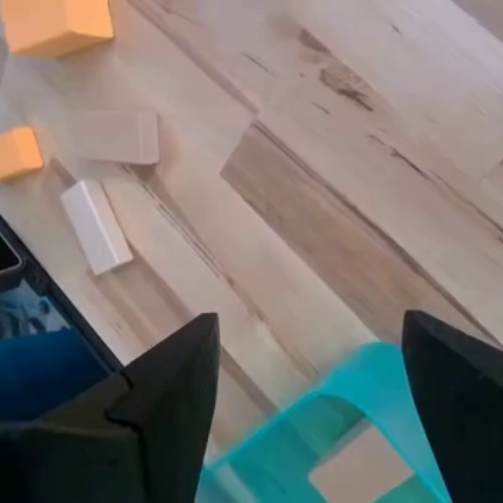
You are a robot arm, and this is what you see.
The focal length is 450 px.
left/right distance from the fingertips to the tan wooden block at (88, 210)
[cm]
The lateral move that lines the hand up with the tan wooden block at (88, 210) is 13.2 cm left.

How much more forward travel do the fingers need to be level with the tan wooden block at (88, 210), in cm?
The fingertips would come level with the tan wooden block at (88, 210) after a forward move of 19.4 cm.

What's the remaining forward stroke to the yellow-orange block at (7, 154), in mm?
The approach depth from the fingertips to the yellow-orange block at (7, 154) is about 238 mm.

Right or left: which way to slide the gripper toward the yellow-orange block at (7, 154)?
In the photo, the yellow-orange block at (7, 154) is found to the left of the gripper.

